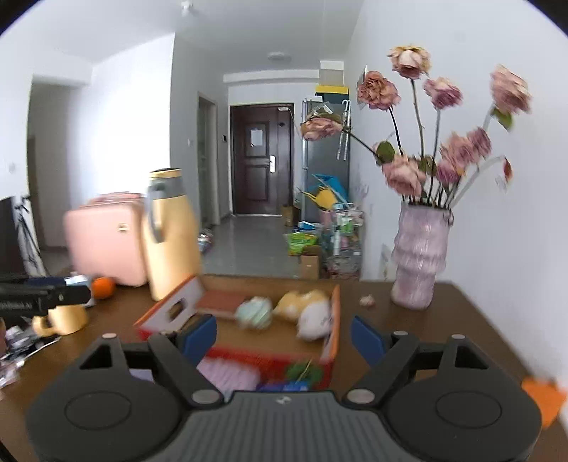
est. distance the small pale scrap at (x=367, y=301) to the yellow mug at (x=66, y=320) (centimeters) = 69.8
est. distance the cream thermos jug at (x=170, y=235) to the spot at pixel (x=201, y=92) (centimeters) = 352.4
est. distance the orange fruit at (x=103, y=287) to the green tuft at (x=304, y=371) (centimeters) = 56.0
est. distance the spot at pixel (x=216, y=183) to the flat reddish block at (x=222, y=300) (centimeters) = 381.0
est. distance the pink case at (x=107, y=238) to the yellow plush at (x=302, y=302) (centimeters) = 53.3
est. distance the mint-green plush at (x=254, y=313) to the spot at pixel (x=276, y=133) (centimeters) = 449.4
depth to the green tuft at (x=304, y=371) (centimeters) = 34.2
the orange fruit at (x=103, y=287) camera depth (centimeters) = 57.4
